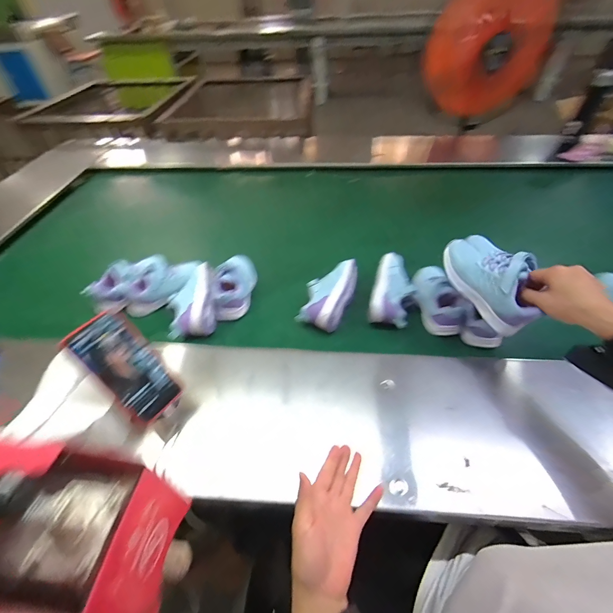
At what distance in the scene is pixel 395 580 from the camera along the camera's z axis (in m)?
0.447

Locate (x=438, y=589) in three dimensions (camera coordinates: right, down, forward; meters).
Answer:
(0.176, 0.376, 0.421)

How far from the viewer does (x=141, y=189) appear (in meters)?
1.088

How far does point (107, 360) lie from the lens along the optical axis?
0.439m

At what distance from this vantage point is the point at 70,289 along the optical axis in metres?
0.860

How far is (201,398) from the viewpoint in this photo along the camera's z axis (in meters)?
0.504

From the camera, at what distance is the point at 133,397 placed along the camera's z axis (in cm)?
44.8

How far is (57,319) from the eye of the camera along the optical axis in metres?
0.785

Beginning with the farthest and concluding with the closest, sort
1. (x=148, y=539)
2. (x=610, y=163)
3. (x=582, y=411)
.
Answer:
(x=610, y=163)
(x=582, y=411)
(x=148, y=539)

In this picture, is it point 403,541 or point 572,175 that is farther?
point 572,175

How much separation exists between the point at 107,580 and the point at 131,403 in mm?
332

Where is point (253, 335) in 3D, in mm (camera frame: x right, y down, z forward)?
(-117, 63, 696)

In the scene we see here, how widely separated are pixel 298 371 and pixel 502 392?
35.5 centimetres

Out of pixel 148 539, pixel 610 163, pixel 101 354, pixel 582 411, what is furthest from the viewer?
pixel 610 163

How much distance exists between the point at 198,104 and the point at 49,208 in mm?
1044

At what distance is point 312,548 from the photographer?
333 millimetres

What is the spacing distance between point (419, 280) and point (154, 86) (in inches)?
78.62

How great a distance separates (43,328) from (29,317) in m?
0.051

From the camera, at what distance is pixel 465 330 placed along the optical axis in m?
0.595

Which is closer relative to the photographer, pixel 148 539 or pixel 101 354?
pixel 148 539

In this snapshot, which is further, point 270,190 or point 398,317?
point 270,190

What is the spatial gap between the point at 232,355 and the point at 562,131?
1.336m

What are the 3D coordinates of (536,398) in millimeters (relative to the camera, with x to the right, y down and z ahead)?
(383, 153, 528)
